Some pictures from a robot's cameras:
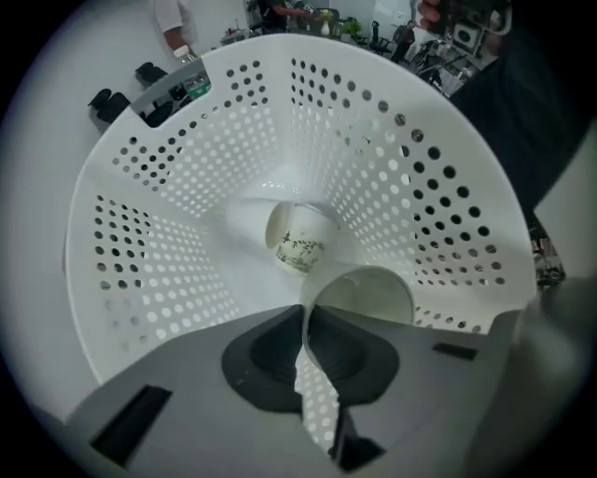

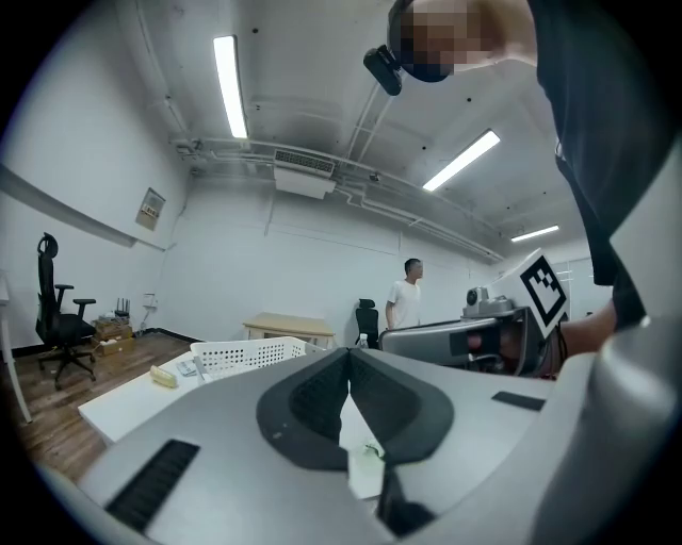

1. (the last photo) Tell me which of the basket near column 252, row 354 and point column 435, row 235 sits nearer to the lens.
the basket near column 252, row 354
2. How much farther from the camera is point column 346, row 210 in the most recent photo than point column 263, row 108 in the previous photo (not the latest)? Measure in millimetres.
2848 millimetres
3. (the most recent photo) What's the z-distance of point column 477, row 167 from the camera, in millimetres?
about 2104 millimetres
